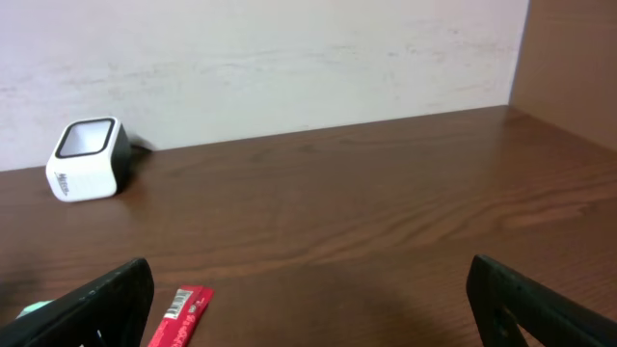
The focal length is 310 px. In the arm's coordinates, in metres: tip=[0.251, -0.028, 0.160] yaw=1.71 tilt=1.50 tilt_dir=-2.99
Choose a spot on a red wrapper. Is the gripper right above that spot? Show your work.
Red wrapper: pixel (194, 295)
Where the gripper would land: below the image
Error right in the image ~ -0.118 m
Error up in the image ~ 0.130 m
Image right, in the arm's axes = (cos(yaw), sin(yaw)) = (cos(1.71), sin(1.71)) = (-0.139, 0.990)
Image up, in the arm's axes = (-sin(yaw), cos(yaw)) = (-0.990, -0.139)
Move = error right * image right + error up * image up = -0.118 * (-0.139, 0.990) + 0.130 * (-0.990, -0.139) = (-0.112, -0.135) m
Target = tip + move = (0.251, -0.028) + (-0.112, -0.135) = (0.139, -0.163) m
Distance to move = sqrt((-0.112)**2 + (-0.135)**2) = 0.175 m
Lined up (within 0.02 m)? 0.175 >= 0.02, so no
